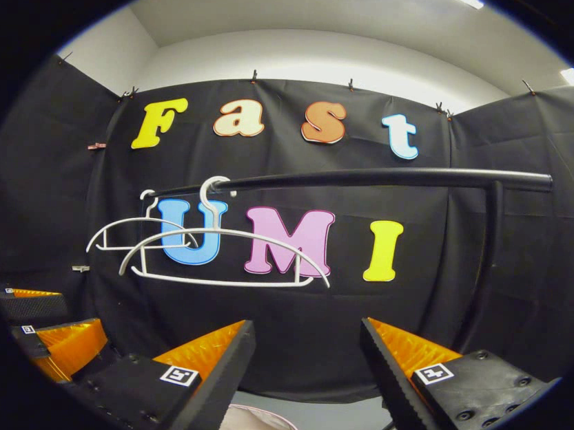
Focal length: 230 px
How far away from the viewer does the spot at pixel (220, 96) sit? Answer: 90.5 centimetres
If I'm looking through this camera, how far away is the long black clothes rail near (360, 177)? Answer: 20.3 centimetres
depth of the spot at pixel (259, 109) Answer: 90.7 centimetres
What's the camera's distance to the spot at pixel (341, 247)? Answer: 86.1 centimetres
Compute the depth of the spot at pixel (414, 133) in camera coordinates. Answer: 91.6 centimetres
Tell me how far it is between the long black clothes rail near (360, 177) and the spot at pixel (152, 111). Answer: 118.8 centimetres
Give the depth of the spot at pixel (391, 258) relative to the camera. Answer: 85.8 centimetres
Please estimate how far the spot at pixel (482, 134) lies from the spot at pixel (220, 96). Answer: 136.8 centimetres
